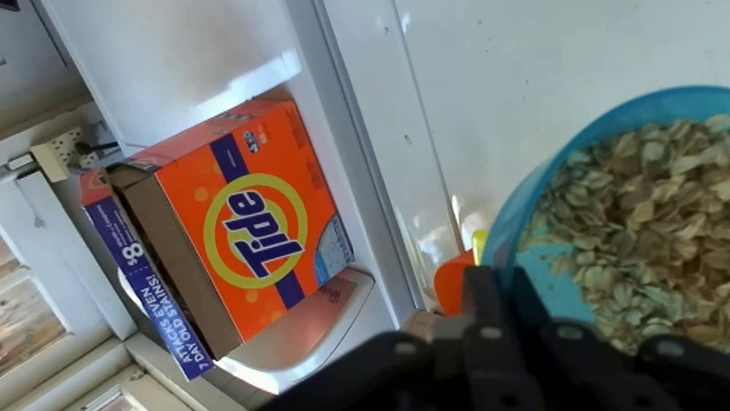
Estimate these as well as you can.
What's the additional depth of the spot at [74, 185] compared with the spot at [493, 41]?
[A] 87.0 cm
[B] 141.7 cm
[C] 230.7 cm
[A] 87.0 cm
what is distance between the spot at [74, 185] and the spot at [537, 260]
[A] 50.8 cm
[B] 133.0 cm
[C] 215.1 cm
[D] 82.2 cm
[B] 133.0 cm
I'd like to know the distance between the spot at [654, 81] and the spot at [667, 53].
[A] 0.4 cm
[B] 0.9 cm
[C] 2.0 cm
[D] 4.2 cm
[C] 2.0 cm
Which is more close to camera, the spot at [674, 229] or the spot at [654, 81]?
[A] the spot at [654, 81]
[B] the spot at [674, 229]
[B] the spot at [674, 229]
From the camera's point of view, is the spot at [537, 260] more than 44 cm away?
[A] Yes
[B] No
[B] No
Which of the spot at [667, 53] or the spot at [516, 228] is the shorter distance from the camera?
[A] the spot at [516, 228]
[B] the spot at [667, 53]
[A] the spot at [516, 228]
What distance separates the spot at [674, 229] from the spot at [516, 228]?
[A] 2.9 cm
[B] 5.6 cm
[B] 5.6 cm
